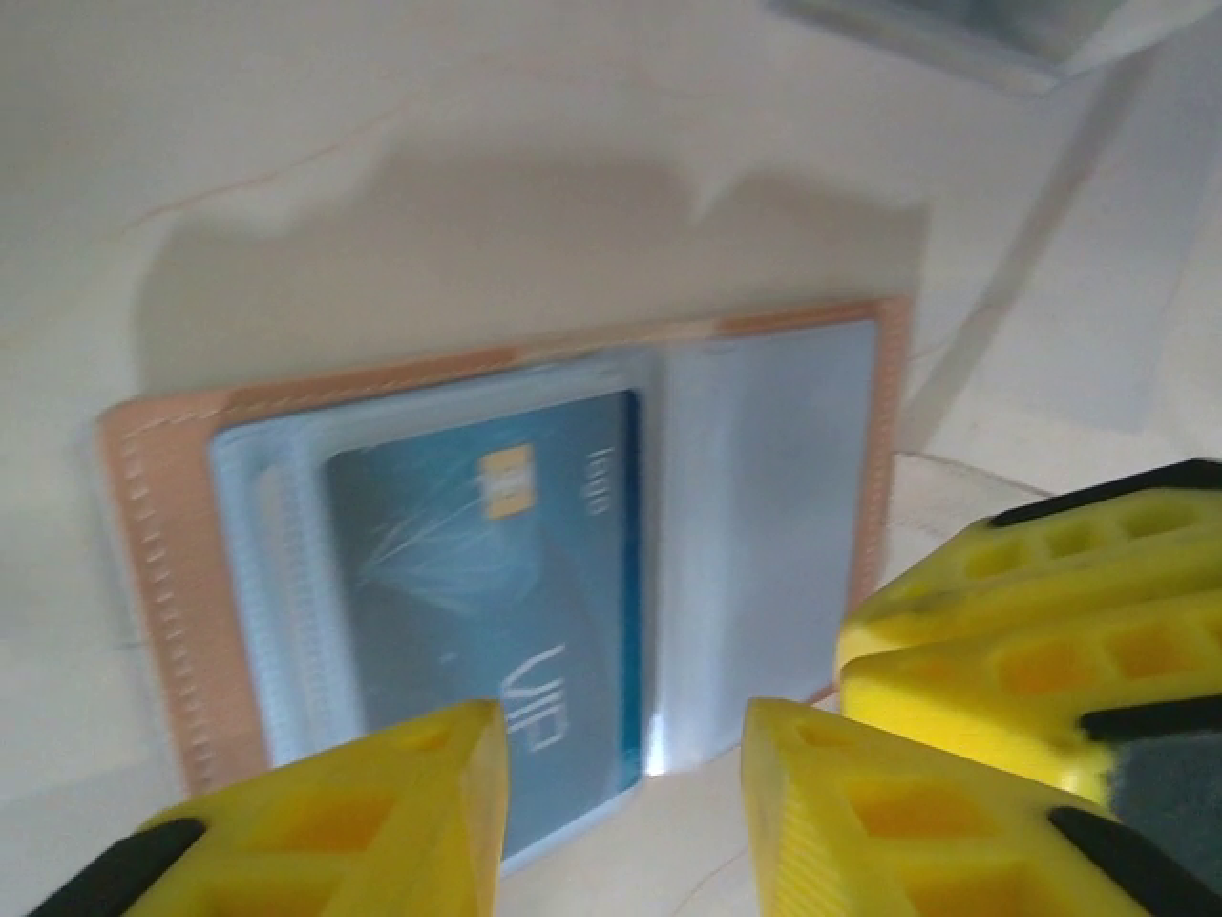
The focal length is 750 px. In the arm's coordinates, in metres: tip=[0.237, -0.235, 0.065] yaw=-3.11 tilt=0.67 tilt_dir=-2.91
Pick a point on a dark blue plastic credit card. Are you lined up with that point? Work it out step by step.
Dark blue plastic credit card: at (487, 612)
Where the gripper would land if it went straight down: (483, 617)
Offset right in the picture ≈ 0.001 m
Offset up in the picture ≈ 0.001 m
Picture right, in the arm's axes = (cos(yaw), sin(yaw)) = (cos(-3.11), sin(-3.11)) = (-1.000, -0.032)
Picture up, in the arm's axes = (-sin(yaw), cos(yaw)) = (0.032, -1.000)
Move = offset right × picture right + offset up × picture up = 0.001 × (-1.000, -0.032) + 0.001 × (0.032, -1.000) = (-0.001, -0.001) m
New position = tip + move = (0.237, -0.235) + (-0.001, -0.001) = (0.236, -0.236) m
Distance to move = √((-0.001)² + (-0.001)²) = 0.001 m
Lined up (within 0.02 m)? 0.001 < 0.02, so yes
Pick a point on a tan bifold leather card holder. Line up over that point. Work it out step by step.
Tan bifold leather card holder: at (163, 574)
Where the gripper would land if it went straight down: (483, 617)
Offset right in the picture ≈ -0.042 m
Offset up in the picture ≈ 0.016 m
Picture right, in the arm's axes = (cos(yaw), sin(yaw)) = (cos(-3.11), sin(-3.11)) = (-1.000, -0.032)
Picture up, in the arm's axes = (-sin(yaw), cos(yaw)) = (0.032, -1.000)
Move = offset right × picture right + offset up × picture up = -0.042 × (-1.000, -0.032) + 0.016 × (0.032, -1.000) = (0.043, -0.015) m
New position = tip + move = (0.237, -0.235) + (0.043, -0.015) = (0.280, -0.250) m
Distance to move = √(0.043² + (-0.015)²) = 0.046 m
Lined up to begin with (within 0.02 m)? 0.046 ≥ 0.02, so no
